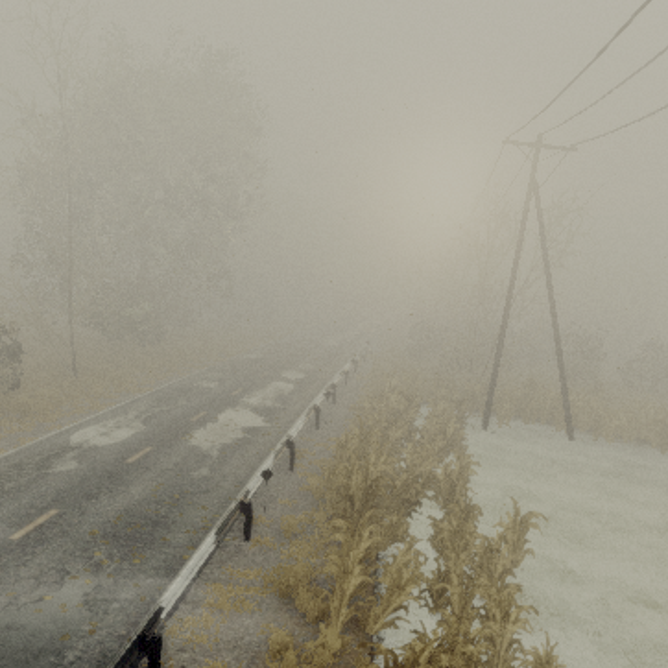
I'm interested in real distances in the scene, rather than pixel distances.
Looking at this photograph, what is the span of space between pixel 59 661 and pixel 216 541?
3602mm

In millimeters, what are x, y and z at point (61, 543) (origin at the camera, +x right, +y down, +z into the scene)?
(-5473, 4240, 11639)

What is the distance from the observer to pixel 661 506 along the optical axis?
734 inches

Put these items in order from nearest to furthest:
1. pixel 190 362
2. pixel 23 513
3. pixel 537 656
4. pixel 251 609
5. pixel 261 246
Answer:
pixel 537 656, pixel 251 609, pixel 23 513, pixel 190 362, pixel 261 246

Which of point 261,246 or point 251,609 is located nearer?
point 251,609

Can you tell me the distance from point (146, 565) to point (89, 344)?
28834mm

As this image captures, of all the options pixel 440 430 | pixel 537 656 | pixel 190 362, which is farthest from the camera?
pixel 190 362

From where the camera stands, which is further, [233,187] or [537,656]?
[233,187]

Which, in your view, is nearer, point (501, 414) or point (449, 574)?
point (449, 574)

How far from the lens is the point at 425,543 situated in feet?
48.7

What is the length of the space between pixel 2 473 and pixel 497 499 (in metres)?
14.3

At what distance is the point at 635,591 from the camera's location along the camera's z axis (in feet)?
43.3

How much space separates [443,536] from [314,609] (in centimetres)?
378

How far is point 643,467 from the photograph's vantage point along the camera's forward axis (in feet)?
73.8

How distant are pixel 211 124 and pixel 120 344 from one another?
15.0 m

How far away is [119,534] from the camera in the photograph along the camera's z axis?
12.3 meters

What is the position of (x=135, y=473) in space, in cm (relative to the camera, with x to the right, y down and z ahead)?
(-539, 383, 1586)

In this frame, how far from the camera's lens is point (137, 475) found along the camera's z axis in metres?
15.7

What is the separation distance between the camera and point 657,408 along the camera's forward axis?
24.9 meters
